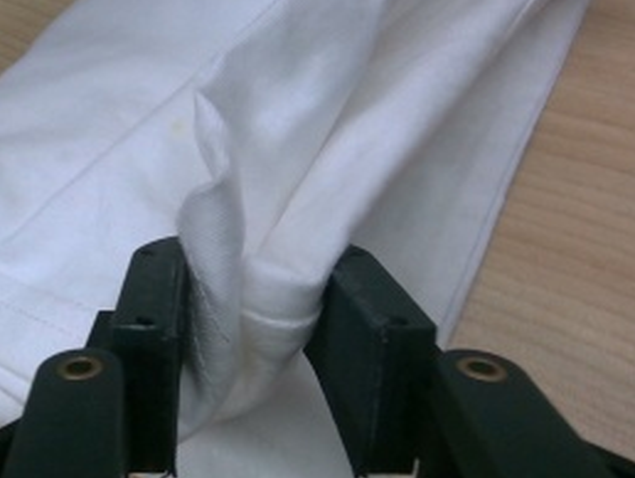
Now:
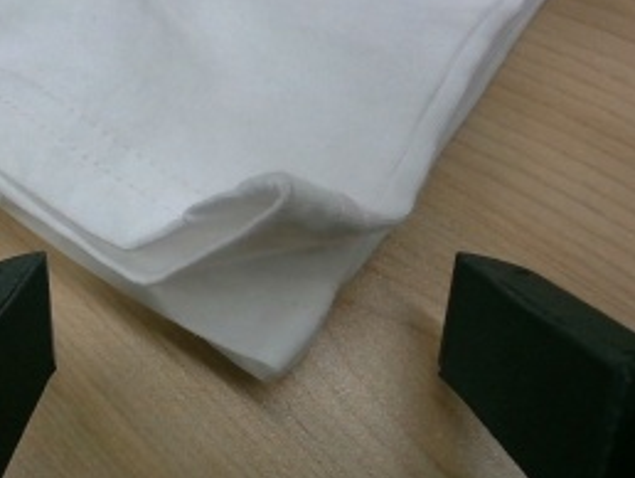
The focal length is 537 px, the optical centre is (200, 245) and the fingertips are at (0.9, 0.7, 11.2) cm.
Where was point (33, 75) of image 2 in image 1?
[64, 289]
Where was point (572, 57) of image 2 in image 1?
[572, 197]
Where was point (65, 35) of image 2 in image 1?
[89, 245]
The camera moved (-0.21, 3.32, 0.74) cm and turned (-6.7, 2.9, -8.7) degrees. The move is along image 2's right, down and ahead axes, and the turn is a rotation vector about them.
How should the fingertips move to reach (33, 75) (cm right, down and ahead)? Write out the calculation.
Match in image 1: (64, 289)
Lens distortion: small
Without the rotation = (64, 289) rotated by (6.7, -2.9, 8.7) degrees = (34, 203)
Shift in y = 203 − 75 = 128 px
Pixels from centre = 203 − 245 = -42 px
Depth = (focal length × move down − pixels from centre × move ahead) / shift = (537 × 3.32 − (-42) × 0.74) / 128 = (1782.84 − (-31.08)) / 128 = 1813.92 / 128 = 14.2 cm
Right of the camera = (x − centre x) × depth / focal length = (33 − 200) × 14.2 / 537 = -4.4 cm
Down from the camera = (y − centre y) × depth / focal length = (75 − 245) × 14.2 / 537 = -4.5 cm
Offset = (right, down, depth) − fingertips = (-4.4, -4.5, 14.2) − (0.9, 0.7, 11.2) = (-5.3, -5.2, 3.0) cm
Between the fingers? no
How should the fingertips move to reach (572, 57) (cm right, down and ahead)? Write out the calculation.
Match in image 1: (572, 197)
Lens distortion: small
Without the rotation = (572, 197) rotated by (6.7, -2.9, 8.7) degrees = (545, 190)
Shift in y = 190 − 57 = 133 px
Pixels from centre = 190 − 245 = -55 px
Depth = (focal length × move down − pixels from centre × move ahead) / shift = (537 × 3.32 − (-55) × 0.74) / 133 = (1782.84 − (-40.7)) / 133 = 1823.54 / 133 = 13.7 cm
Right of the camera = (x − centre x) × depth / focal length = (572 − 200) × 13.7 / 537 = 9.5 cm
Down from the camera = (y − centre y) × depth / focal length = (57 − 245) × 13.7 / 537 = -4.8 cm
Offset = (right, down, depth) − fingertips = (9.5, -4.8, 13.7) − (0.9, 0.7, 11.2) = (8.6, -5.5, 2.5) cm
Between the fingers? no
